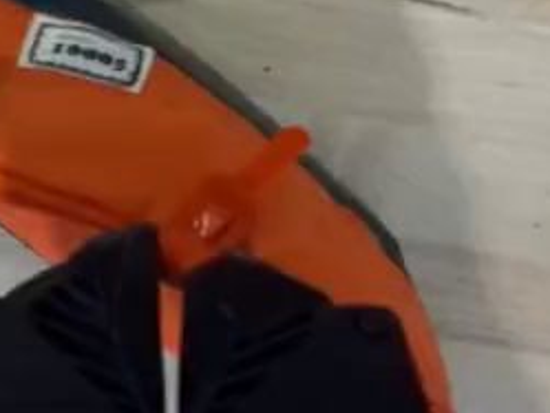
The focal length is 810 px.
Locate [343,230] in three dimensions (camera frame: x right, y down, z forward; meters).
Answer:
(0.019, 0.007, 0.231)

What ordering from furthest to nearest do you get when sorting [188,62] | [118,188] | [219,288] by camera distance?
[188,62]
[118,188]
[219,288]

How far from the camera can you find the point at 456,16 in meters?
0.283

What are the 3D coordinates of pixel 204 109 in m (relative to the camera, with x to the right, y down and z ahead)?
(-0.021, -0.028, 0.232)

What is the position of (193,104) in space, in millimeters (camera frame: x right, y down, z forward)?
(-24, -29, 230)

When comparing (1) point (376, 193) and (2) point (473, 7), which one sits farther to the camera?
(1) point (376, 193)

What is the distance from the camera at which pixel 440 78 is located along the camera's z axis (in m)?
0.294

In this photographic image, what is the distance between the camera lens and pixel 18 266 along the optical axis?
0.313m

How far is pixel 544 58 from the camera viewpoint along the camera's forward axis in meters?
0.294

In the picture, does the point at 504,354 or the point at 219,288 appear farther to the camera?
the point at 504,354

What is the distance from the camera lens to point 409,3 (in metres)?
0.279

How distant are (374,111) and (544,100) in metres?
0.060

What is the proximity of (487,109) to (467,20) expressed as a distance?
35 mm

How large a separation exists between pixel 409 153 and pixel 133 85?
121 millimetres

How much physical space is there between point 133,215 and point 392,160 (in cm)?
12.7

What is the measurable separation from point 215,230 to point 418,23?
12.1 cm

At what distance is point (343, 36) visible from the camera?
0.924 ft

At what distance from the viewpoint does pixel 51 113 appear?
0.709 feet

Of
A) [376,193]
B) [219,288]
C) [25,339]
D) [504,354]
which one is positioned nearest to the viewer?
[25,339]

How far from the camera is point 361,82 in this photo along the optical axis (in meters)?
0.291

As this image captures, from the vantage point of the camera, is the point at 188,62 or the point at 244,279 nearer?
the point at 244,279

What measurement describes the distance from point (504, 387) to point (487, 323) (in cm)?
3.8

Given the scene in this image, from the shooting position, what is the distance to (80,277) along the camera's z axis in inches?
7.15
